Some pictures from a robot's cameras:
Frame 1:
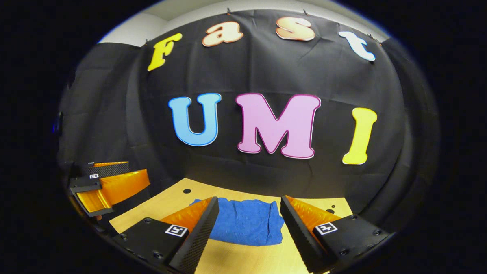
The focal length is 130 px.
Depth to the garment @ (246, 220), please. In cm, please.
47.9 cm
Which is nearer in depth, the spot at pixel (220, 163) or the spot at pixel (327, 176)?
The spot at pixel (327, 176)
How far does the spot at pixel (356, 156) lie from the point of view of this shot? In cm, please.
44.8 cm
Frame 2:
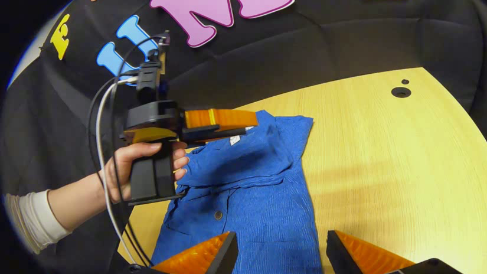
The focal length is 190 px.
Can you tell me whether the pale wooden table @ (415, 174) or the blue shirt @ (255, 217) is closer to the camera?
The pale wooden table
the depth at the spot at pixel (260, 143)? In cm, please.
49.5 cm
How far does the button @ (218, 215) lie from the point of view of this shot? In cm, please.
37.8 cm
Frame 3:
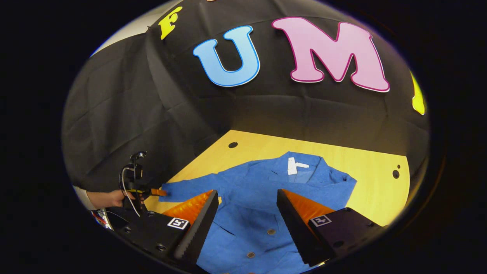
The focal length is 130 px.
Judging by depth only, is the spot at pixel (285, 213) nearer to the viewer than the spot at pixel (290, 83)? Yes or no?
Yes
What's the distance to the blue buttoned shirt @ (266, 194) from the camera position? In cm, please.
36.7 cm
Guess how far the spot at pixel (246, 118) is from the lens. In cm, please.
66.7 cm
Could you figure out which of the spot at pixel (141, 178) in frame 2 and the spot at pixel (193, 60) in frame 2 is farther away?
The spot at pixel (193, 60) in frame 2
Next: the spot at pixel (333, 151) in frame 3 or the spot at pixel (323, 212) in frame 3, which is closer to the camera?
The spot at pixel (323, 212) in frame 3
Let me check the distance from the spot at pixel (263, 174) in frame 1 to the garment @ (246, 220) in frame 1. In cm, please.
28.1 cm
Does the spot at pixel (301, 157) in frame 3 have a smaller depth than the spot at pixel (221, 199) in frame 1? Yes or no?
Yes
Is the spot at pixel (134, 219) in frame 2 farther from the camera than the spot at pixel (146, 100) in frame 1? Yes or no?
No
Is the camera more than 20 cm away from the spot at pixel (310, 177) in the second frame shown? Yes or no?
Yes
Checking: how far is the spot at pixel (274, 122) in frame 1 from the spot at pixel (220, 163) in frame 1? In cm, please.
38.8 cm
